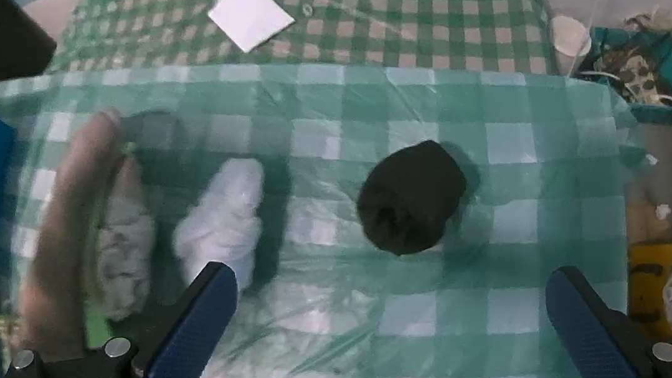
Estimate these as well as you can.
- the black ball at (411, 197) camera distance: 219 millimetres
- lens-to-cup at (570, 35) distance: 807 millimetres
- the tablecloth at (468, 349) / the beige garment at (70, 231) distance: 273 millimetres
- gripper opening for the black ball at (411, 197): 55 millimetres
